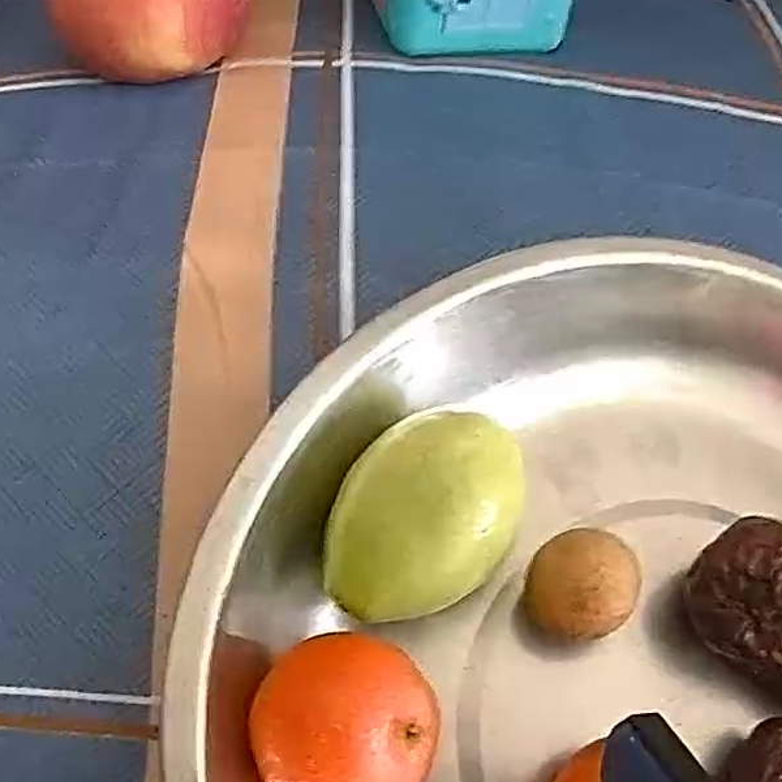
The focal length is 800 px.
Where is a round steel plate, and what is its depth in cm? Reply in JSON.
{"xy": [679, 387], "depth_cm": 19.1}
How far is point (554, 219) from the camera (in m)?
0.216
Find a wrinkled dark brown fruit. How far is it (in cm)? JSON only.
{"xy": [759, 600], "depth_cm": 14.8}
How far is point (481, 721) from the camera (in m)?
0.169
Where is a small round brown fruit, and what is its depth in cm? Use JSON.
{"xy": [585, 576], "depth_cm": 15.9}
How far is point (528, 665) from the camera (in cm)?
17.4
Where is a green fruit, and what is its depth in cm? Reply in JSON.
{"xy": [426, 511], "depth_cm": 15.7}
